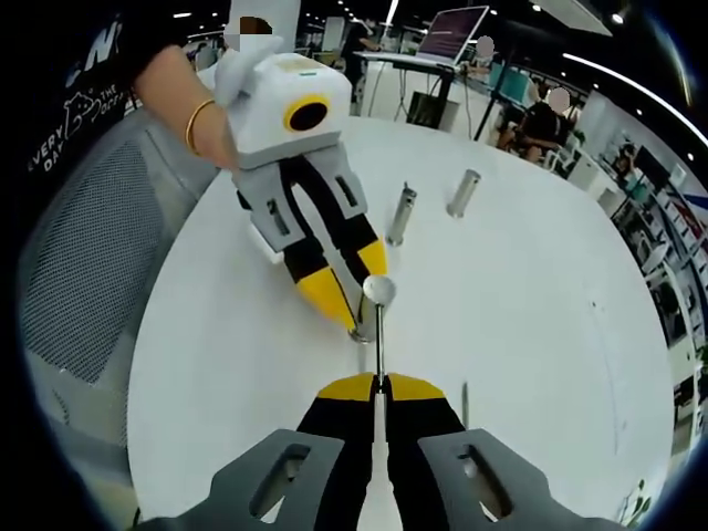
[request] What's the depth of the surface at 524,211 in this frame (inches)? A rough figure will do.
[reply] 13 inches
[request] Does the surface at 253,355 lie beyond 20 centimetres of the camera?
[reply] Nope
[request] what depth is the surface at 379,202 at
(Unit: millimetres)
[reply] 274 millimetres
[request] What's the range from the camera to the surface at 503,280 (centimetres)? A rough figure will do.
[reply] 23 centimetres
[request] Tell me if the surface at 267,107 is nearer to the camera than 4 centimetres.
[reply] Nope
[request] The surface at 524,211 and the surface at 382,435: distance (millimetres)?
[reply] 398 millimetres
